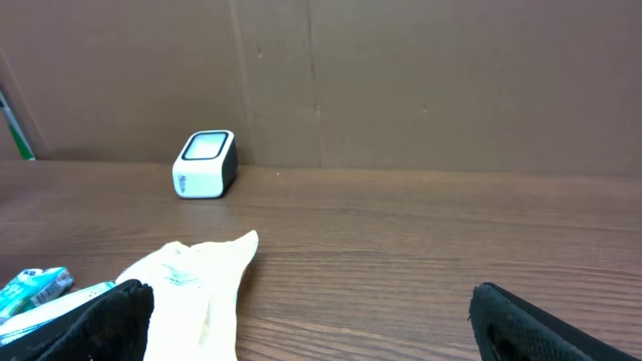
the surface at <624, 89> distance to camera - 18.8 in.
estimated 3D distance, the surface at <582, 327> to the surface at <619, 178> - 14.3 in.
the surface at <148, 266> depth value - 13.9 in.
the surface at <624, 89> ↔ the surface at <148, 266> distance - 27.1 in.
